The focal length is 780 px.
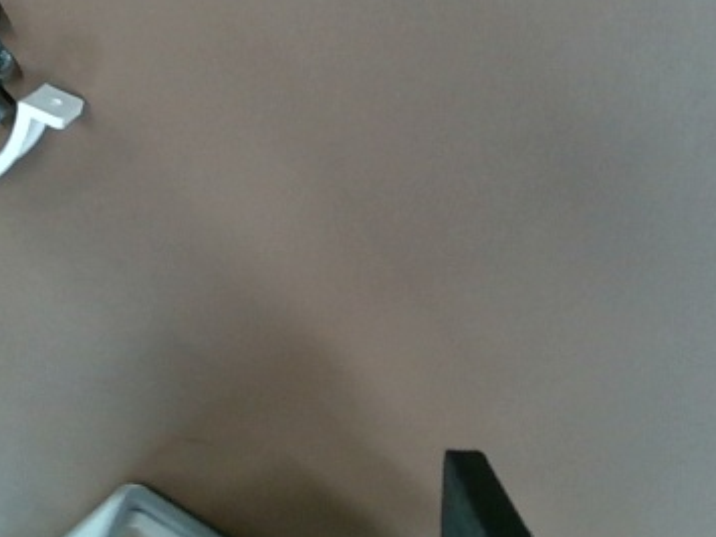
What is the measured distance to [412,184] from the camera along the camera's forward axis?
40.1 centimetres

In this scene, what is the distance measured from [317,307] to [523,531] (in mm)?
340

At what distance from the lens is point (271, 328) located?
48.1 cm

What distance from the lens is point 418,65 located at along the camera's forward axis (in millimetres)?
360

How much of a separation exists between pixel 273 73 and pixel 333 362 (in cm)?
19.2

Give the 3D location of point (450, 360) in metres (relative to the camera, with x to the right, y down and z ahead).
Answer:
(0.052, 0.052, 0.470)

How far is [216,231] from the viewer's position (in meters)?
0.440

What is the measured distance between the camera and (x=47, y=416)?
58.1 centimetres

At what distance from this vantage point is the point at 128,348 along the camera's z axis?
515mm

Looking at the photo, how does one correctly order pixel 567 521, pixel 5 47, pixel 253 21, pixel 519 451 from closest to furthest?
1. pixel 253 21
2. pixel 5 47
3. pixel 519 451
4. pixel 567 521

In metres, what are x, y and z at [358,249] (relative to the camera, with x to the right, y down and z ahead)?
(-0.001, -0.011, 0.431)

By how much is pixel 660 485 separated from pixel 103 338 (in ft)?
1.176

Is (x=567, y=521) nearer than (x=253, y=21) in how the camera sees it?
No

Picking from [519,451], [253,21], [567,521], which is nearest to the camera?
[253,21]

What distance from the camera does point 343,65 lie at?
365 mm

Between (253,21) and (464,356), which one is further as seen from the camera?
(464,356)

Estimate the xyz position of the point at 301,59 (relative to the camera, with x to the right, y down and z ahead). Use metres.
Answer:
(-0.027, -0.100, 0.366)

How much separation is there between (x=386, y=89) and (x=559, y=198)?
0.329 feet

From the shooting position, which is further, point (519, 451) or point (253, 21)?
point (519, 451)

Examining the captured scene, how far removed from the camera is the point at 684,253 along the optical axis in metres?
0.400

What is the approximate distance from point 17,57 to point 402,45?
204 millimetres

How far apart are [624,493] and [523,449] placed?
67 mm

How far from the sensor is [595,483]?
0.514m
